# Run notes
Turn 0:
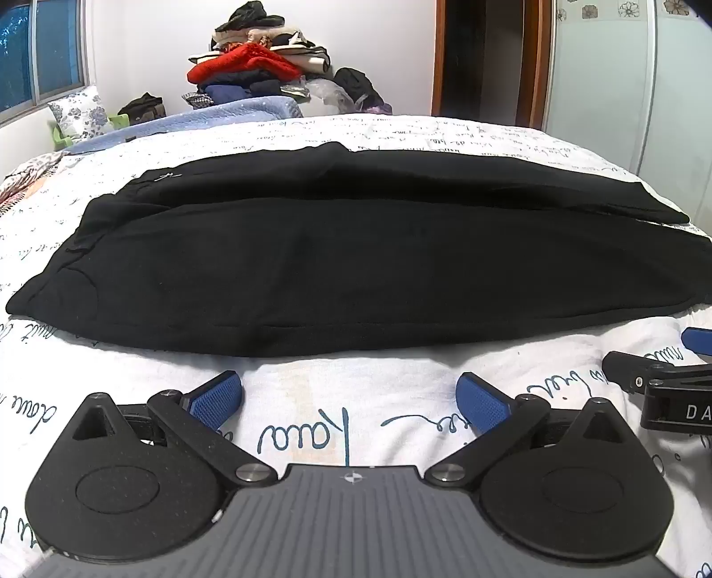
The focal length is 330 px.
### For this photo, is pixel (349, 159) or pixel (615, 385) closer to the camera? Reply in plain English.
Pixel (615, 385), it seems.

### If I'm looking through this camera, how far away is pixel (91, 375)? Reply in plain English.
5.5 inches or so.

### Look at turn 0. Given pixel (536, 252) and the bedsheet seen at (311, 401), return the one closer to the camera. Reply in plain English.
It's the bedsheet seen at (311, 401).

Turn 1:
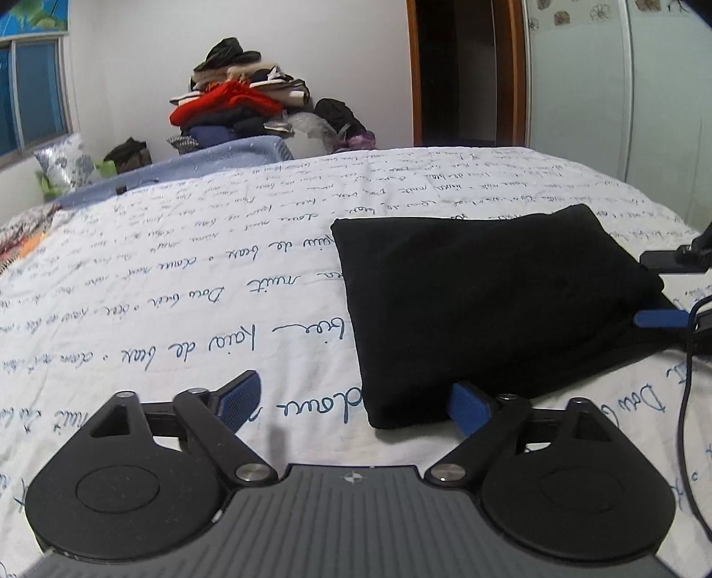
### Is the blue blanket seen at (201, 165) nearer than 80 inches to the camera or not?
Yes.

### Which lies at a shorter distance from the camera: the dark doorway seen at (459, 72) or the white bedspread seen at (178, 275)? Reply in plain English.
The white bedspread is nearer the lens.

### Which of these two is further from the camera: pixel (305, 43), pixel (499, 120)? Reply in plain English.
Pixel (499, 120).

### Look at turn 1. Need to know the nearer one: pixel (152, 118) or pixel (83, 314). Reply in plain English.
pixel (83, 314)

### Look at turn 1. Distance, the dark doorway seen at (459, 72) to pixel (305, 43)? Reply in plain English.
79.2 inches or so.

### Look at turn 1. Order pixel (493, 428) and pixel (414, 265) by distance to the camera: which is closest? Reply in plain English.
Pixel (493, 428) sits closer.

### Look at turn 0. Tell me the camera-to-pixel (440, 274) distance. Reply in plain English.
The camera is 7.8 inches from pixel (440, 274).

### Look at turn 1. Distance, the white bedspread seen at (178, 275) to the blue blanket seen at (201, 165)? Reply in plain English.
36.1 inches

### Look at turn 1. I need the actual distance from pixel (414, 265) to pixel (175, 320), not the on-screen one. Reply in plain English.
Looks like 7.3 inches.

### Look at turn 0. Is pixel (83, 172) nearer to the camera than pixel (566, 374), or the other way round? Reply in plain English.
Should be pixel (566, 374).

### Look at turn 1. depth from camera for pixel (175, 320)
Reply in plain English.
Somewhere near 9.1 inches.

